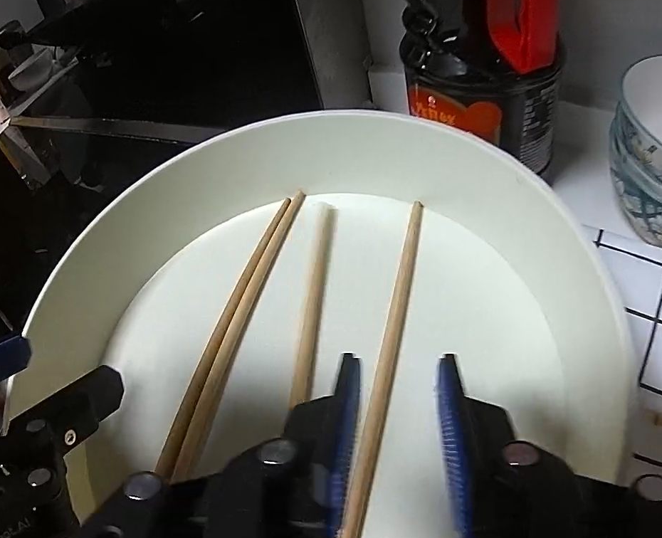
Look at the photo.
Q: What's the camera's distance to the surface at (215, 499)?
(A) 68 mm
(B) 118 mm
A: (A)
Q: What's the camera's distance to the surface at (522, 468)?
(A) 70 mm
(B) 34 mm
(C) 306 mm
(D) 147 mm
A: (A)
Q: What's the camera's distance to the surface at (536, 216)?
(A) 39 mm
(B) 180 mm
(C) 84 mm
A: (B)
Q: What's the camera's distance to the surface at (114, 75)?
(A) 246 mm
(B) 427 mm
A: (B)
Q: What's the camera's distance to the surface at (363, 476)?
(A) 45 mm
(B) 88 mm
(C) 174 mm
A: (C)
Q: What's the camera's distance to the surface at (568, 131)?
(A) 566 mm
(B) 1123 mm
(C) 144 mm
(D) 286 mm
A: (D)
